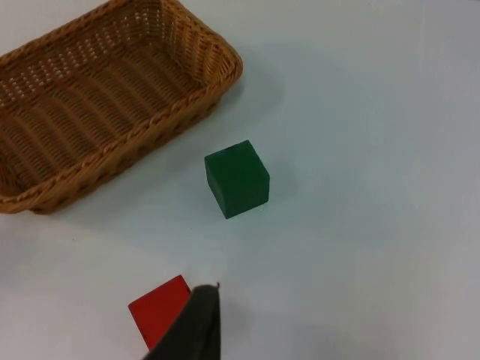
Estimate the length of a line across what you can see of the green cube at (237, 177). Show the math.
Actual size ≈ 6.6 cm
Edges: (225, 148), (251, 209)
Apparent size = √((251 - 225)² + (209 - 148)²) = 66 px
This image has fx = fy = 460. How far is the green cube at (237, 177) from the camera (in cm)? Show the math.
Depth = focal length · actual size / apparent size = 460 · 6.6 / 66 = 46.0 cm
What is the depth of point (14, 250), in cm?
44.8
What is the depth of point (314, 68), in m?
0.564
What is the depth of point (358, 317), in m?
0.405
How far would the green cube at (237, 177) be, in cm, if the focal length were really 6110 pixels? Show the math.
Depth = focal length · actual size / apparent size = 6110 · 6.6 / 66 = 611.0 cm
